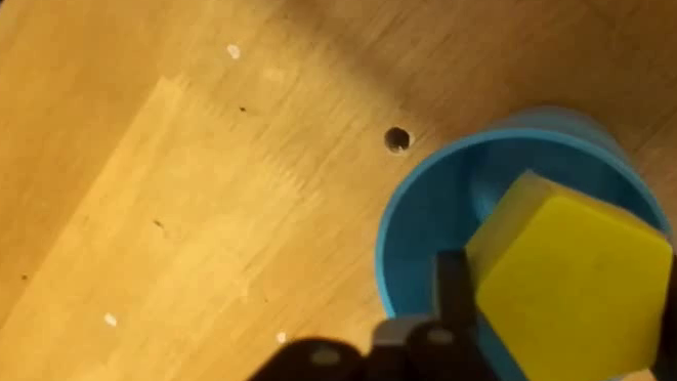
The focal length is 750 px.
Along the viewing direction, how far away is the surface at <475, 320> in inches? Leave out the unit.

5.2

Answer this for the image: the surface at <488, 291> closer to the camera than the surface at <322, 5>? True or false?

True.

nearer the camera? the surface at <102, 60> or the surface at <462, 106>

surface at <462, 106>

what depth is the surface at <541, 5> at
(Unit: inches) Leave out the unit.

10.2

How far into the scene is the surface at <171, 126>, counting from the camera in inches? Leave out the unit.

13.0

